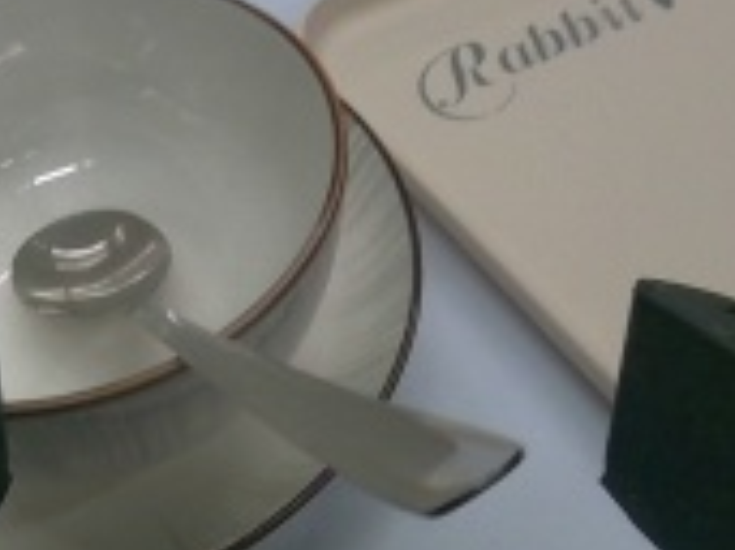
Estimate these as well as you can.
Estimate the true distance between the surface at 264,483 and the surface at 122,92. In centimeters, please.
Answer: 9.6 centimetres
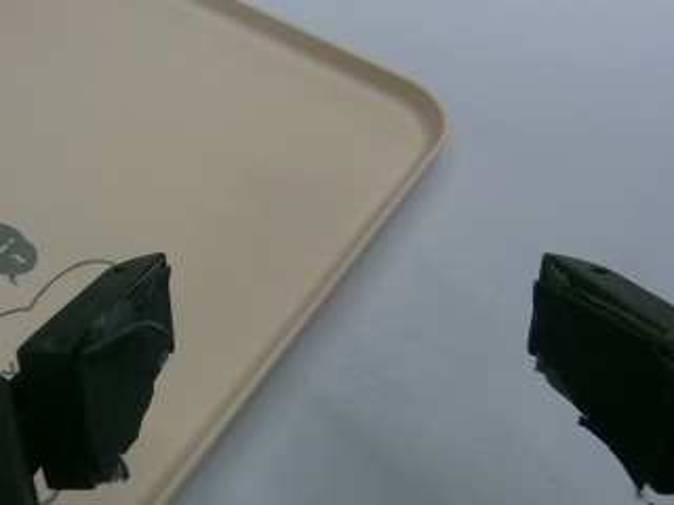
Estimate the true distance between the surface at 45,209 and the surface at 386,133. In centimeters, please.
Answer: 15.4 centimetres
